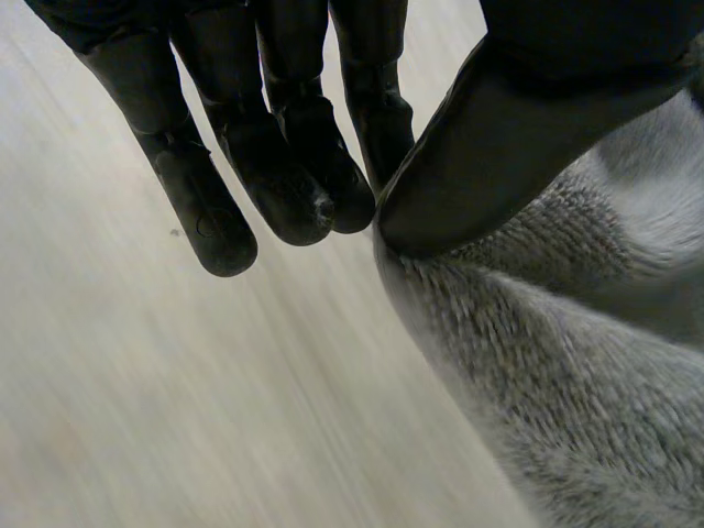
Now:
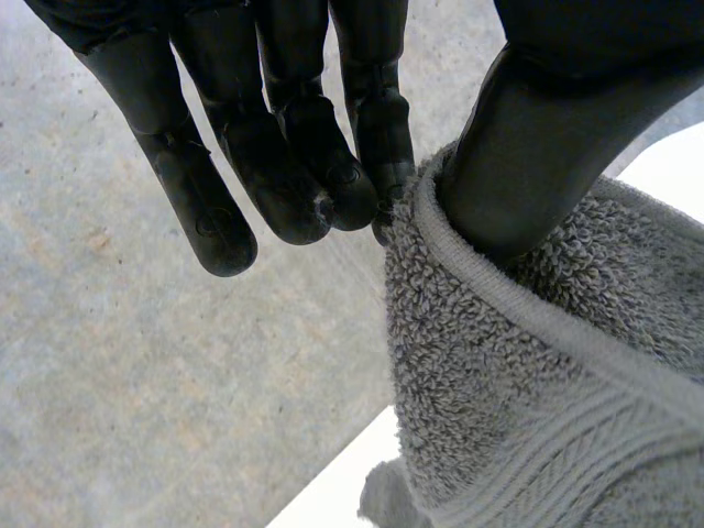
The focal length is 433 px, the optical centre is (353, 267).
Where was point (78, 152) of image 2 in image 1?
[61, 300]
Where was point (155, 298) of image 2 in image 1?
[90, 495]
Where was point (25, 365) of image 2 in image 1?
out of view
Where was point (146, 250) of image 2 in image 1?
[100, 428]
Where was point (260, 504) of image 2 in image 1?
out of view
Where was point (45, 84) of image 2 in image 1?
[53, 224]
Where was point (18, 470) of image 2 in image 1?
out of view
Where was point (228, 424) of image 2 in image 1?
out of view
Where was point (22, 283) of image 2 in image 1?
out of view
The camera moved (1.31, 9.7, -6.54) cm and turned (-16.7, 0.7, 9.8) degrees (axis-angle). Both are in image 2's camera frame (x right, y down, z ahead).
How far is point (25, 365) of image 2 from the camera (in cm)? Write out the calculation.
Same point in image 1: out of view, so can't triangulate
Depth ≈ 48.5 cm
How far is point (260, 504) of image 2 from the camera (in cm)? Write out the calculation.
Same point in image 1: out of view, so can't triangulate
Depth ≈ 54.9 cm
